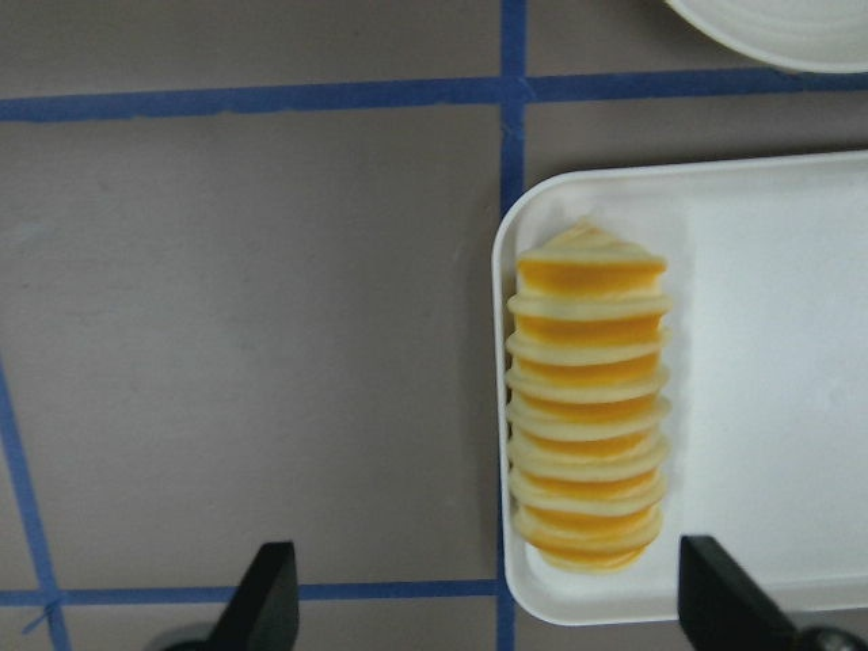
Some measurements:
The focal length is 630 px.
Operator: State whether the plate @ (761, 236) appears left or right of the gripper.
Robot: right
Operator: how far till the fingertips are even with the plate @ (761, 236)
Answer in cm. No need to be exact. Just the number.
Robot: 12
